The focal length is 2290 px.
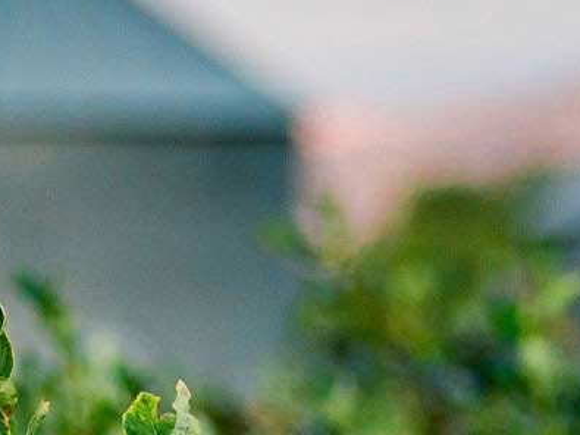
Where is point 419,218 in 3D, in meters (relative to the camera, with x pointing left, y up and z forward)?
(-2.98, -0.02, 52.64)

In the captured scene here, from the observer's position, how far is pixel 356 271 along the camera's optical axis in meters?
4.61

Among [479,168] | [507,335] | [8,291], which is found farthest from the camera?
[479,168]

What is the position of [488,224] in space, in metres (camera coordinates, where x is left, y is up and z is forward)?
(-4.22, -0.14, 48.62)

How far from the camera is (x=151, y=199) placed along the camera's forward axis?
1654 centimetres

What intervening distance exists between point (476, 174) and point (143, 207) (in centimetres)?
4601

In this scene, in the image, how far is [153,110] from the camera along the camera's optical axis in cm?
1676

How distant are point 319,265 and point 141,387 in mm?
1106

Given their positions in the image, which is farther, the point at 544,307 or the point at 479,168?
the point at 479,168

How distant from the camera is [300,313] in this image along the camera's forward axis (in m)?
4.61

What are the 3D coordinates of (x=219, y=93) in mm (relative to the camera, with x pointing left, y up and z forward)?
(520, 922, 17065)

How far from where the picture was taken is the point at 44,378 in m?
3.37

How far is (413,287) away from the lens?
4.47m

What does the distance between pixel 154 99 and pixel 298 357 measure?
34.8 ft

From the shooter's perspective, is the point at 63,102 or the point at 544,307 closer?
the point at 544,307

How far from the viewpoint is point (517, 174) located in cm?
6036

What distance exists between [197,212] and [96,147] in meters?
0.88

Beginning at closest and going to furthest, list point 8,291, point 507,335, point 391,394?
1. point 507,335
2. point 391,394
3. point 8,291

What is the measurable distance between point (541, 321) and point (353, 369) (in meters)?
1.00

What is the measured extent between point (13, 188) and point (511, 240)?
12.5 meters

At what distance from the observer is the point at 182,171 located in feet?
54.7

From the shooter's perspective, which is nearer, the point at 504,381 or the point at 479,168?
the point at 504,381

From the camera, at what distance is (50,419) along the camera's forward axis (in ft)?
10.8
